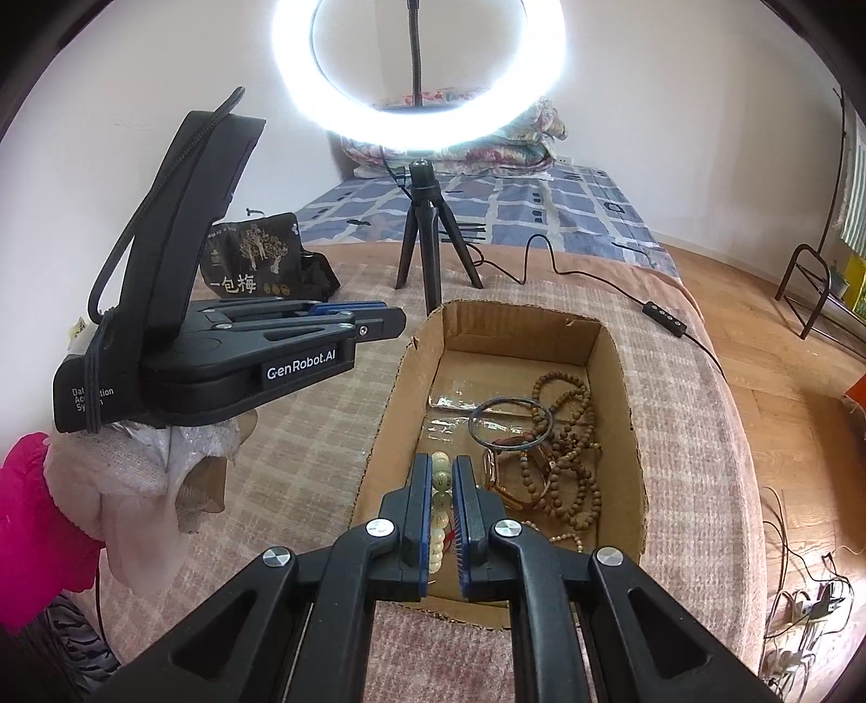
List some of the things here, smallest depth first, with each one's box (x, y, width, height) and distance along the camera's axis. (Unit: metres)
brown bangle: [484, 436, 67, 75], 0.235 m
brown wooden bead necklace: [520, 371, 82, 159], 0.255 m
black tripod: [395, 159, 88, 156], 0.321 m
cardboard box: [352, 301, 294, 326], 0.349 m
black inline remote control: [642, 301, 45, 37], 0.354 m
blue checkered bed: [297, 165, 381, 113], 0.732 m

